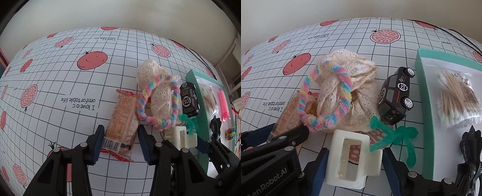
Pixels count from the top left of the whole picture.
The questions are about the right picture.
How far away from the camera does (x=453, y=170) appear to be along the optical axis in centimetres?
9.3

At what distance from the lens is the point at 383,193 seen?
3.83 inches

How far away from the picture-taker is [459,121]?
99 millimetres

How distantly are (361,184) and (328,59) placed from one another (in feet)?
0.47

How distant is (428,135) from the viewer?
0.356 feet

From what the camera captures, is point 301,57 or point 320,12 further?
point 320,12

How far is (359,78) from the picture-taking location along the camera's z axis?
0.14 m

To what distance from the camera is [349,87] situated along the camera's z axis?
4.88 inches

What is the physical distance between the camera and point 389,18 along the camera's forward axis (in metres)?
0.30

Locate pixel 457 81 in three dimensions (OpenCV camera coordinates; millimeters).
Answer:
(112, -24, 116)

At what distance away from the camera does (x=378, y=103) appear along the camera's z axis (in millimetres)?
136

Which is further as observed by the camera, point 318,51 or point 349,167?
point 318,51

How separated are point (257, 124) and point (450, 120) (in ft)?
0.94

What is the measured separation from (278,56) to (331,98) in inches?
11.42

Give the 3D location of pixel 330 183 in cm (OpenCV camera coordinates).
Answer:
(-2.5, 7.0, 8.4)

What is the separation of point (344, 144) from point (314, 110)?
2.22 inches

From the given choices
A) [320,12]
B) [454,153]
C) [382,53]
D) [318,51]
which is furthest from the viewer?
[320,12]
